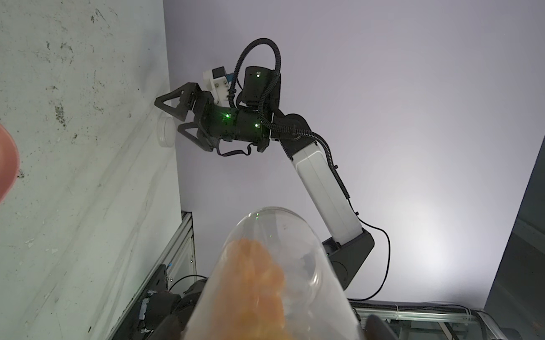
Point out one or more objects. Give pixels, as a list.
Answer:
- cookies (257, 285)
- jar (296, 238)

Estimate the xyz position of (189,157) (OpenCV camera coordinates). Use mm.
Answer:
(-230, -32, 780)

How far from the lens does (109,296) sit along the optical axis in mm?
447

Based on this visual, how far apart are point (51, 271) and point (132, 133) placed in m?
0.24

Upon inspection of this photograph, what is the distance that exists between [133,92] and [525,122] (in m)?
0.92

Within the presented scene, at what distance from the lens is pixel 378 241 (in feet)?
2.77

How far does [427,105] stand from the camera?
0.71m

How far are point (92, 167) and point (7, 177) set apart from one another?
0.14m

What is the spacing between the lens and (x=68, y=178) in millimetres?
354

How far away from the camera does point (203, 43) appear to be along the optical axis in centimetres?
69.5

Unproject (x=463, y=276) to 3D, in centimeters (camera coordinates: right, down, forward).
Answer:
(59.6, 31.2, 86.8)

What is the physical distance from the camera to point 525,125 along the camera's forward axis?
0.72 m

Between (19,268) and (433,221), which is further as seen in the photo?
(433,221)

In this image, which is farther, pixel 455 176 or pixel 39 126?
pixel 455 176

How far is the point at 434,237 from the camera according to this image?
32.68 inches

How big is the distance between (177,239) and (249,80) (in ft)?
1.46

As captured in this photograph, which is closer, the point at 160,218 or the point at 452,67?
the point at 160,218

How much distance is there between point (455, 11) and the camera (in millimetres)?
648
